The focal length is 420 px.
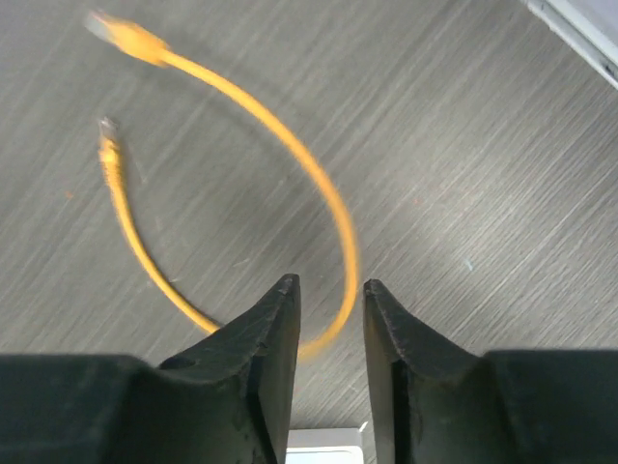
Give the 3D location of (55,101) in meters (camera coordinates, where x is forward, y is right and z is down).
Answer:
(0.288, -0.167, -0.087)

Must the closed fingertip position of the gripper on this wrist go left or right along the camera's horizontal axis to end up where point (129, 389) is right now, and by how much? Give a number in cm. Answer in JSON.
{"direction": "left", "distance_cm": 2.3}

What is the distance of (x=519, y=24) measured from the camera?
24.8 centimetres

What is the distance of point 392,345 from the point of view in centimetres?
8.4

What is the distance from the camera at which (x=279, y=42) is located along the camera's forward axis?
26.6 centimetres

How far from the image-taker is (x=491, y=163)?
0.845 feet

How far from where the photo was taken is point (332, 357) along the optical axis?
28.2cm

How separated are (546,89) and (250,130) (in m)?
0.188

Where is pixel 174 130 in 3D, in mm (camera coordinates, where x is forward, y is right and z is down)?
(280, -87, -66)

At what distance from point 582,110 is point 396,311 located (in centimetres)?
22.7

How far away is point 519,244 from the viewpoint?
10.24 inches

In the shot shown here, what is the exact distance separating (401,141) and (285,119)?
0.075 m

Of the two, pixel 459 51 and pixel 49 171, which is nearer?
pixel 459 51

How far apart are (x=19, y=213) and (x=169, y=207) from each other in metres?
0.106

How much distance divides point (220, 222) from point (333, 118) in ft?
0.330

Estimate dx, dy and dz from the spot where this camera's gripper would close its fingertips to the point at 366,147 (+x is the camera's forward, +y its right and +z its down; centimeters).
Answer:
(11.7, 2.9, -7.4)

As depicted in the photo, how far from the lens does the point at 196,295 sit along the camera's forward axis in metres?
0.289

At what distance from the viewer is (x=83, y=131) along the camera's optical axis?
0.288 metres

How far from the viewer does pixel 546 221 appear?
257mm

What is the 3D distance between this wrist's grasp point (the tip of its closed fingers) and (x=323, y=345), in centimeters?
14.5

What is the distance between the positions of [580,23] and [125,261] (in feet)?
1.084

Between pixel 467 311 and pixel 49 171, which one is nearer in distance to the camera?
pixel 467 311

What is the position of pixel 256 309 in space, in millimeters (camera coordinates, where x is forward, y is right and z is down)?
(110, -13, 20)

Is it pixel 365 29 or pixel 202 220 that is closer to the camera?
pixel 365 29

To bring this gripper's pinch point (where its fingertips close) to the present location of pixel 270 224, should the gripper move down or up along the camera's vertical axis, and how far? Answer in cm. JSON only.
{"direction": "up", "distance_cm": 2.5}
